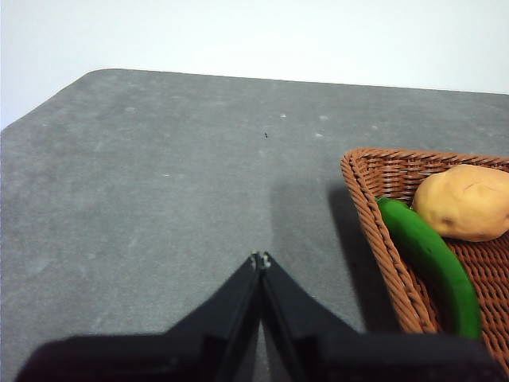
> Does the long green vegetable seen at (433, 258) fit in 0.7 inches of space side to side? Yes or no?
no
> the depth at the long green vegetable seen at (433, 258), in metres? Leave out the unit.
0.266
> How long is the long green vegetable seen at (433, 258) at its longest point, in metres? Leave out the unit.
0.124
